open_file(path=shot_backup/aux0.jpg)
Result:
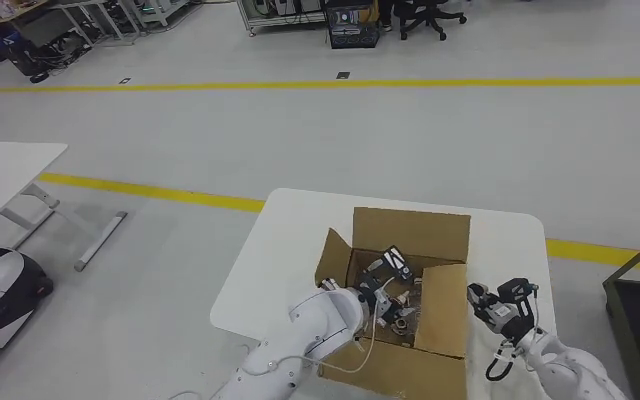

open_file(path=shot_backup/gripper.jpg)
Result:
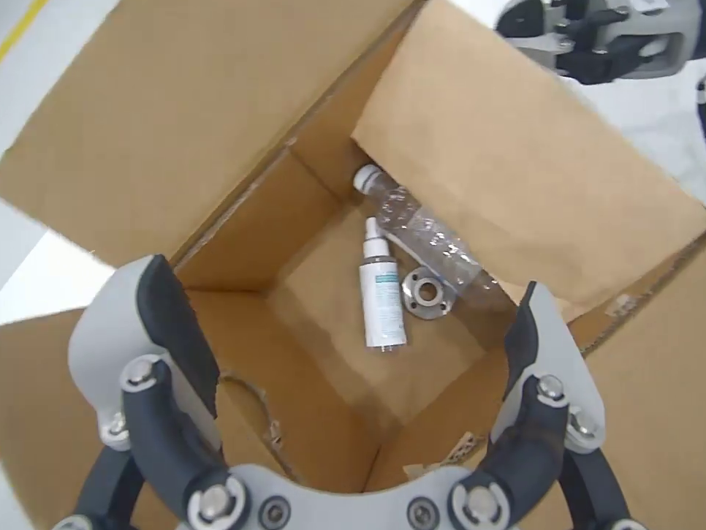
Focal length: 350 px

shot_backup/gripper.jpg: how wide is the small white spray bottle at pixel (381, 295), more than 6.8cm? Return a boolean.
false
